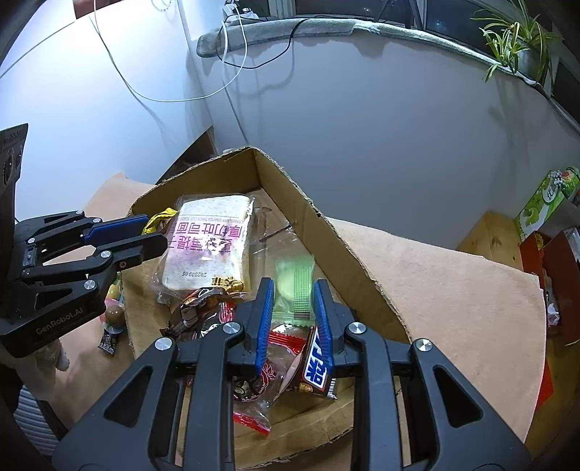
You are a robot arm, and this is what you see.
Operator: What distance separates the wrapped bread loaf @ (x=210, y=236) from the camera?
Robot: about 192 millimetres
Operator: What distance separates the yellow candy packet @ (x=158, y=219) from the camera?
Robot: about 159 millimetres
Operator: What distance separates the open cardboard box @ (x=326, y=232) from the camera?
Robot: about 169 millimetres
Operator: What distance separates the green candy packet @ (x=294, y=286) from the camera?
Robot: about 126 millimetres
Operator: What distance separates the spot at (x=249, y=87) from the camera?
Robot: about 528 millimetres
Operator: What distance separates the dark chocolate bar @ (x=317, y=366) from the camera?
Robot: about 136 millimetres
